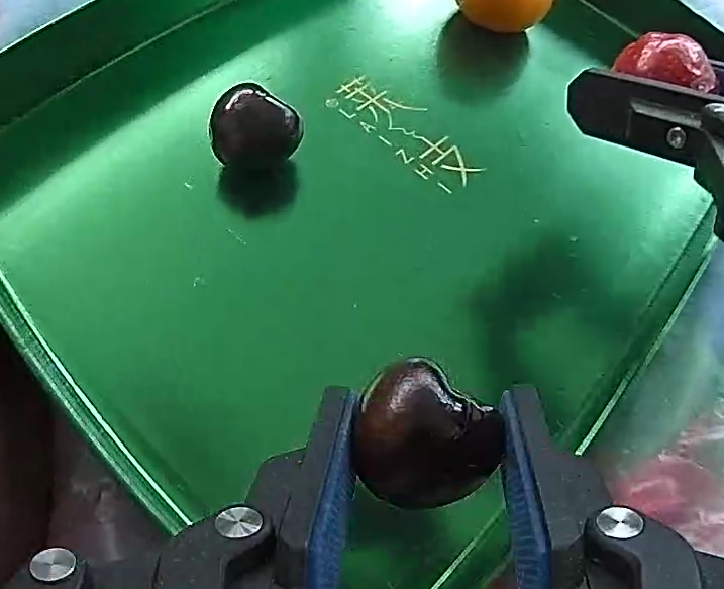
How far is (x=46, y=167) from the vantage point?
0.638ft

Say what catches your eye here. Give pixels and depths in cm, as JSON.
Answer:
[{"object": "dark plum", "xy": [426, 446], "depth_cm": 10.7}, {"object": "green tray", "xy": [179, 312], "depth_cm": 17.7}]

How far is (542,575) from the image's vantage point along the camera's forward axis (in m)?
0.07

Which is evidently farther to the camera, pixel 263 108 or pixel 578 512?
pixel 263 108

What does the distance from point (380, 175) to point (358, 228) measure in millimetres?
24

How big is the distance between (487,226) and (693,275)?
7.0 cm

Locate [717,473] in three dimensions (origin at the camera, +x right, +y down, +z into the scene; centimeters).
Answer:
(11.0, 5.9, 16.7)

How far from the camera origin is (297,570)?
0.08m

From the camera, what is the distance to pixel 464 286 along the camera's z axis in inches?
7.55

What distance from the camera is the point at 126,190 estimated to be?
19.5cm

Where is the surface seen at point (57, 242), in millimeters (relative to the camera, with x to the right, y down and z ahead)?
(-98, -15, 182)

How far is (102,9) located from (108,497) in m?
0.17

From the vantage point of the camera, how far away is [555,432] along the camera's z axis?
17.1cm

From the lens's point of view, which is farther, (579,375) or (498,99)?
(498,99)

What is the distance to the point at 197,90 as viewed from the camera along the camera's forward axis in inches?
8.62

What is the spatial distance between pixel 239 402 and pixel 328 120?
0.11 m

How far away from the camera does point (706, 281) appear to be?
20.5 centimetres

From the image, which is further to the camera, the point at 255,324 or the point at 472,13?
the point at 472,13
